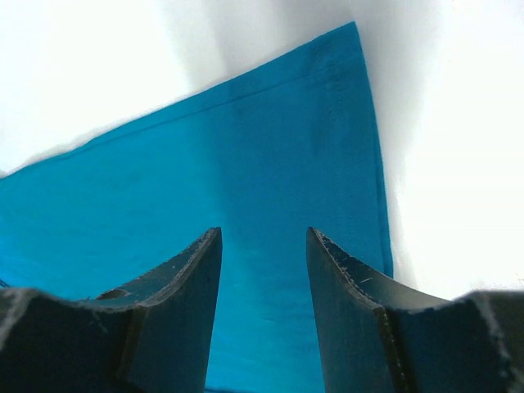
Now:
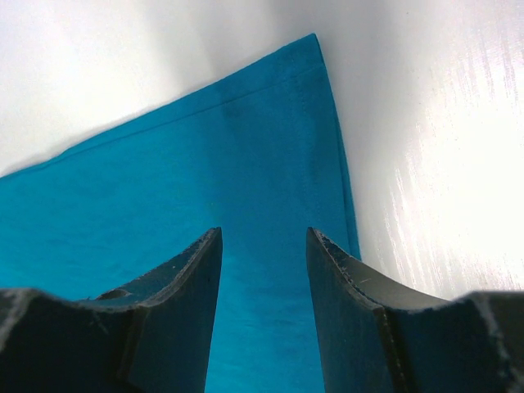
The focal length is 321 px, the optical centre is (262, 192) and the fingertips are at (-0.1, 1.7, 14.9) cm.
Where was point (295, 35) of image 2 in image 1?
[333, 24]
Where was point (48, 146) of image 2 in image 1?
[73, 136]
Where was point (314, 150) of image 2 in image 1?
[348, 141]
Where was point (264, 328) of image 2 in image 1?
[284, 322]
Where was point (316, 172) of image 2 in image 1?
[349, 163]
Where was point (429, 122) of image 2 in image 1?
[465, 115]
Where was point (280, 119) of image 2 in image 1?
[313, 109]
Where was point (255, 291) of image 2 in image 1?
[276, 284]
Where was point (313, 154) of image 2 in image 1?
[347, 145]
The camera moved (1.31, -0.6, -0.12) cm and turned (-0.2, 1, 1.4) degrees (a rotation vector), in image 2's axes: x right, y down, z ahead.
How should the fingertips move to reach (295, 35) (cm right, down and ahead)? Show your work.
Match in image 1: (333, 24)
Lens distortion: small
With the camera's turn undone = (333, 24) rotated by (0.2, -1, -1.4) degrees = (323, 22)
Parallax in x = 323 - 295 = 28 px
Pixels from centre = 323 - 262 = 61 px
Depth = (focal length · move right - pixels from centre · move ahead) / parallax = (321 · 1.31 - 61 · (-0.12)) / 28 = (420.51 - (-7.32)) / 28 = 427.83 / 28 = 15.3 cm
Right of the camera = (x - centre x) · depth / focal length = (295 - 262) · 15.3 / 321 = 1.6 cm
Down from the camera = (y - centre y) · depth / focal length = (35 - 192) · 15.3 / 321 = -7.5 cm
Offset = (right, down, depth) - fingertips = (1.6, -7.5, 15.3) - (-0.1, 1.7, 14.9) = (1.7, -9.2, 0.4) cm
Would the fingertips close on that exact spot? no
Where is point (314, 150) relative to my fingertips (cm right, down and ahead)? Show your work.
Match in image 1: (348, 141)
Lens distortion: small
With the camera's turn undone = (348, 141) rotated by (0.2, -1, -1.4) degrees = (341, 138)
Parallax in x = 341 - 314 = 27 px
Pixels from centre = 341 - 262 = 79 px
Depth = (focal length · move right - pixels from centre · move ahead) / parallax = (321 · 1.31 - 79 · (-0.12)) / 27 = (420.51 - (-9.48)) / 27 = 429.99 / 27 = 15.9 cm
Right of the camera = (x - centre x) · depth / focal length = (314 - 262) · 15.9 / 321 = 2.6 cm
Down from the camera = (y - centre y) · depth / focal length = (150 - 192) · 15.9 / 321 = -2.1 cm
Offset = (right, down, depth) - fingertips = (2.6, -2.1, 15.9) - (-0.1, 1.7, 14.9) = (2.7, -3.8, 1.0) cm
Would the fingertips close on that exact spot? no
